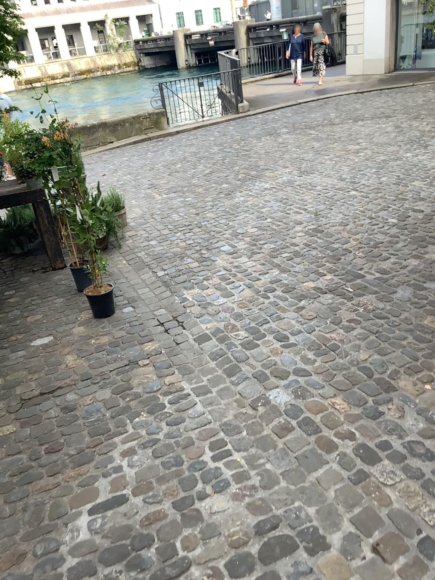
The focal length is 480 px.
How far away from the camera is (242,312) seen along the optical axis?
3.18 m

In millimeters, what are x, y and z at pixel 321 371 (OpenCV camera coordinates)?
(541, 452, 2480)

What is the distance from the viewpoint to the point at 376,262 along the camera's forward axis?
140 inches

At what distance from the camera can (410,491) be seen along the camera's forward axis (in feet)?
5.77

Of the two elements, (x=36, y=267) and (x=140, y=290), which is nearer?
(x=140, y=290)

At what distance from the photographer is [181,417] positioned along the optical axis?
2.32 m

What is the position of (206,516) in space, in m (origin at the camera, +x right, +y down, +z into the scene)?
(-0.04, 0.86, 1.77)

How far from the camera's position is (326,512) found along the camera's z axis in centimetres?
174

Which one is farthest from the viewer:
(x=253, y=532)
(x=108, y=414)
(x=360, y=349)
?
(x=360, y=349)

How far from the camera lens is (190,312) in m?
3.29

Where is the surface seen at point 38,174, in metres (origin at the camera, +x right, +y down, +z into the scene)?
(-1.30, -0.80, 3.53)

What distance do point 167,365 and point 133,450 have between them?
2.27ft

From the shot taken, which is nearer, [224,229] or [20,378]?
[20,378]

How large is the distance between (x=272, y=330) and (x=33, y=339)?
158 cm

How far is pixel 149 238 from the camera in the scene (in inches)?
188

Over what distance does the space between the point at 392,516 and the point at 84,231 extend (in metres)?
2.48

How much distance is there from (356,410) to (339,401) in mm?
92

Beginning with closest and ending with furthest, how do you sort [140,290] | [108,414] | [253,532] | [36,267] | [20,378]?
[253,532], [108,414], [20,378], [140,290], [36,267]

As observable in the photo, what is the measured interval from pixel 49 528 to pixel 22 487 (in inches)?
11.0

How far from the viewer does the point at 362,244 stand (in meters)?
3.89

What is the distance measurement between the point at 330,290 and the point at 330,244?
31.9 inches

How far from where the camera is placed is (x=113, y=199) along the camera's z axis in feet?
10.8
